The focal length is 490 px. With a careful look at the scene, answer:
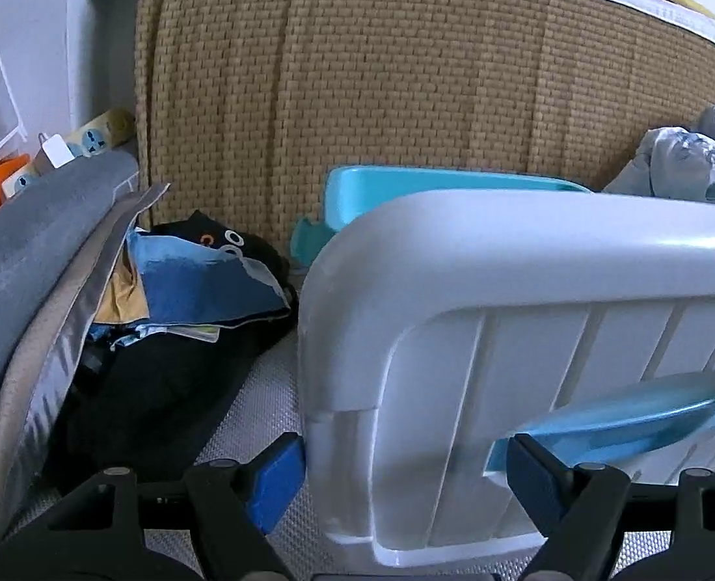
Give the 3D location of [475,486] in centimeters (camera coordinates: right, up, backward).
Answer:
(4.1, -6.9, -15.9)

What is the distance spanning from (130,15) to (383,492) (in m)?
0.801

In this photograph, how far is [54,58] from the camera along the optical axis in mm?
528

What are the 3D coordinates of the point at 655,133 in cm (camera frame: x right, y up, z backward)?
(34.4, 19.3, -47.5)

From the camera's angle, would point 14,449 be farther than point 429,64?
No

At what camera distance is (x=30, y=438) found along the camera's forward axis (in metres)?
0.275

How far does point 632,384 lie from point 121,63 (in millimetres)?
809

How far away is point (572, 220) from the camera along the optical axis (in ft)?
0.338

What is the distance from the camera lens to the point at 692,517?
63 mm

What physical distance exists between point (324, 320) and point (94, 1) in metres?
0.759

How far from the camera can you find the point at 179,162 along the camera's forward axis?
58.7cm

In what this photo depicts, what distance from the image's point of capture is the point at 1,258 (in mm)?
294

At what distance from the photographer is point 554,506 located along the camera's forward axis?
0.096 meters

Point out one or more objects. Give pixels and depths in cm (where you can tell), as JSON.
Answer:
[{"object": "teal container", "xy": [400, 182], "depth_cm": 45.5}, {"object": "woven rattan headboard", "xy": [447, 82], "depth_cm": 57.2}, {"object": "blue handle", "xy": [621, 416], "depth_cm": 15.0}, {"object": "white plastic basket", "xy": [577, 304]}]

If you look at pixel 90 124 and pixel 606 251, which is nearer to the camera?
pixel 606 251

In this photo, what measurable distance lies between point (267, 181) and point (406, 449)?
51.2cm

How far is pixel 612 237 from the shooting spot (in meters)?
0.102

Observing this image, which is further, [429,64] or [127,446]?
[429,64]
